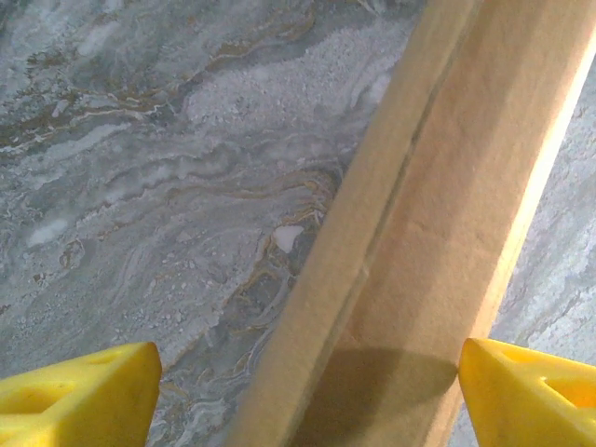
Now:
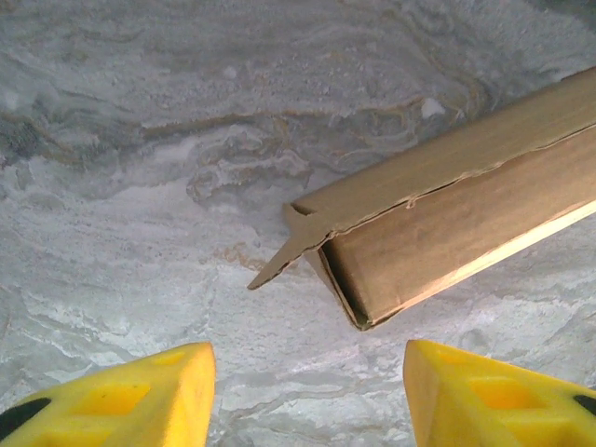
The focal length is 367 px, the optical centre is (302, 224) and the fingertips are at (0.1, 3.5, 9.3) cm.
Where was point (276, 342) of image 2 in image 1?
out of view
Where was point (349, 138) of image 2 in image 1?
[239, 339]
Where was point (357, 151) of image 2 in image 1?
[257, 344]
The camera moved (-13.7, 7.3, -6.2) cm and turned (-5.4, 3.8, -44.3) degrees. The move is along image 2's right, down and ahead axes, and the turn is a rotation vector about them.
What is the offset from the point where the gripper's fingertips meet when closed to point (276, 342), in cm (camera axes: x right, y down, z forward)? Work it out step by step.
In image 1: out of view, so can't triangulate
Depth ≈ 31.5 cm
Right of the camera = (x - centre x) × depth / focal length = (276 - 302) × 31.5 / 367 = -2.2 cm
Down from the camera = (y - centre y) × depth / focal length = (342 - 224) × 31.5 / 367 = 10.1 cm
From the fingertips = (right, down, depth) - fingertips = (-2.2, 10.1, 31.5) - (0.1, 3.5, 9.3) = (-2.3, 6.6, 22.2) cm
Between the fingers? no
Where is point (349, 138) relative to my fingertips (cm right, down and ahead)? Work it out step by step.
In image 1: (239, 339)
Lens distortion: small
Without the rotation = (239, 339) rotated by (5.4, -3.8, 44.3) degrees = (167, 222)
Parallax in x = 167 - 349 = -182 px
Pixels from centre = 167 - 302 = -135 px
Depth = (focal length × move right - pixels from centre × move ahead) / parallax = (367 × (-13.7) - (-135) × (-6.2)) / (-182) = (-5027.9 - 837) / (-182) = -5864.9 / (-182) = 32.2 cm
Right of the camera = (x - centre x) × depth / focal length = (349 - 302) × 32.2 / 367 = 4.1 cm
Down from the camera = (y - centre y) × depth / focal length = (138 - 224) × 32.2 / 367 = -7.5 cm
From the fingertips = (right, down, depth) - fingertips = (4.1, -7.5, 32.2) - (0.1, 3.5, 9.3) = (4.0, -11.0, 22.9) cm
Between the fingers? no
